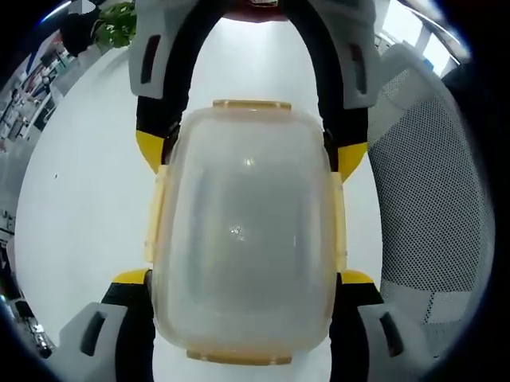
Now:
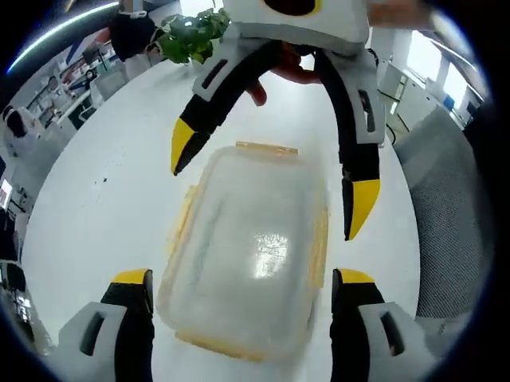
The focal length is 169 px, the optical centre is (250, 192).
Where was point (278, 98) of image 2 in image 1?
[203, 58]
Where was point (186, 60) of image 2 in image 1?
[127, 43]
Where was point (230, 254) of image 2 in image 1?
[133, 223]
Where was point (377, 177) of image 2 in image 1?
moved
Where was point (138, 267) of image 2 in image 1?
[80, 248]
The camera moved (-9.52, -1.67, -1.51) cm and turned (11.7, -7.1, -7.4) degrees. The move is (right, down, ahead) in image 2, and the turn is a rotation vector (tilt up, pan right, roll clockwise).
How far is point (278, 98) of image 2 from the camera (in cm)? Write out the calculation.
Match in image 1: (203, 58)
Lens distortion: too large to triangulate
Depth ≈ 34.5 cm
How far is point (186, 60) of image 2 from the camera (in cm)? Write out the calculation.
Match in image 1: (127, 43)
Lens distortion: too large to triangulate
Depth ≈ 48.5 cm
